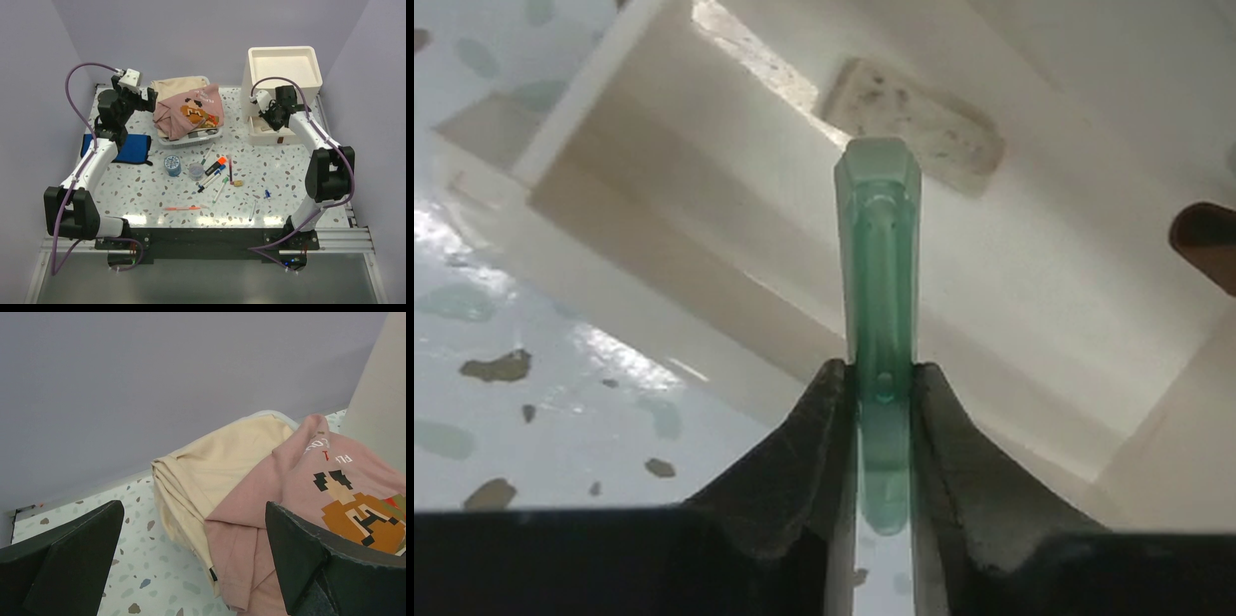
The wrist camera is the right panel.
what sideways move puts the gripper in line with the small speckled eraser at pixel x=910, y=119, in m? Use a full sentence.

In the left-right direction, the small speckled eraser at pixel x=910, y=119 is displaced from the claw by 0.007 metres right.

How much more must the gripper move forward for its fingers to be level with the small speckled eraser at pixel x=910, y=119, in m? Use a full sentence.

For the fingertips to be even with the small speckled eraser at pixel x=910, y=119, the arm must advance 0.100 metres.

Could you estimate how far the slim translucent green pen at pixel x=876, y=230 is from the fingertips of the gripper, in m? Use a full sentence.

Measured at the fingertips, my distance to the slim translucent green pen at pixel x=876, y=230 is 0.036 metres.

